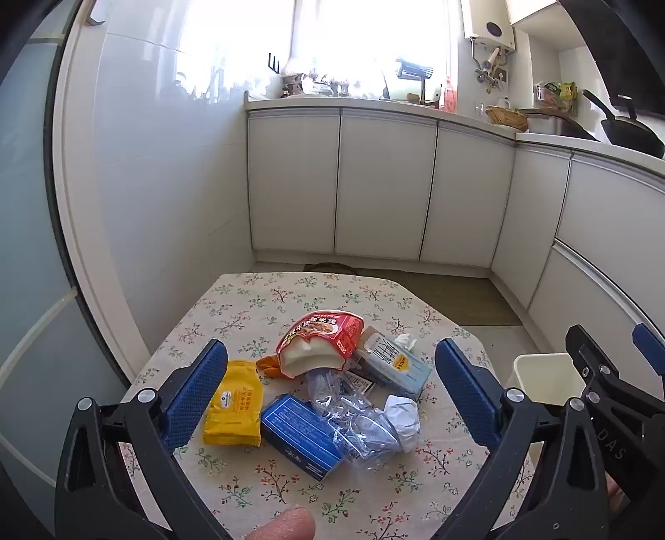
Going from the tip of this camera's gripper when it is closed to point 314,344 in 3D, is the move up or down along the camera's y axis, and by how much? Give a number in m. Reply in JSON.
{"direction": "down", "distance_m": 0.057}

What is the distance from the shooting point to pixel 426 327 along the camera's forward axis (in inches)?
19.57

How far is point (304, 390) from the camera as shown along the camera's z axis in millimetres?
357

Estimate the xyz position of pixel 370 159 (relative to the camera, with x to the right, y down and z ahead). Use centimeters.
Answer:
(15.8, -46.3, 98.6)

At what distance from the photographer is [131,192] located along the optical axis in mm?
425

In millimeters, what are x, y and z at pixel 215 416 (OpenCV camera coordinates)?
(-143, 179, 256)

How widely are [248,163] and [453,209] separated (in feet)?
3.09

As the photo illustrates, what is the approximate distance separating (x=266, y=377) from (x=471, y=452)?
0.33m

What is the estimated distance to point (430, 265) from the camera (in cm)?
120.9

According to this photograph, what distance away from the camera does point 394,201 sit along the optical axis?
1060mm

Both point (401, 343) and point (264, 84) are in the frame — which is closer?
point (401, 343)

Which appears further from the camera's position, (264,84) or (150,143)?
(264,84)

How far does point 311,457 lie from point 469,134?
1199 mm

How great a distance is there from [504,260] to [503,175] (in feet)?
1.32

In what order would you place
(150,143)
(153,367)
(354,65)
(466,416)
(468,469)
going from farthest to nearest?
(354,65) → (150,143) → (153,367) → (468,469) → (466,416)

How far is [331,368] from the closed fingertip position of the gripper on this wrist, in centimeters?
20.8

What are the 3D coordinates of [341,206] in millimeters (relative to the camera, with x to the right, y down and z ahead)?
(41, -282, 1095)

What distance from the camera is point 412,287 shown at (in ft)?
3.70

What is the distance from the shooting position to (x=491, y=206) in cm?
101.2

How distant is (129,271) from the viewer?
0.45 m

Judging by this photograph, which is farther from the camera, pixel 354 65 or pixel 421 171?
pixel 354 65

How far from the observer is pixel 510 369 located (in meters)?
0.68

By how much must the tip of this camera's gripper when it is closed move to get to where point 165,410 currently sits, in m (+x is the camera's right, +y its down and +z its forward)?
(-0.053, 0.009, -0.071)

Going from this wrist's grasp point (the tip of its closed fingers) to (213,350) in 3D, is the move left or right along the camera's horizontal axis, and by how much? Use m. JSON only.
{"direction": "left", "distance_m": 0.049}

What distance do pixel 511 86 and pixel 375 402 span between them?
196.2 centimetres

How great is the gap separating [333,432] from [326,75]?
5.851 ft

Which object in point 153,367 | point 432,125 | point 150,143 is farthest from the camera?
point 432,125
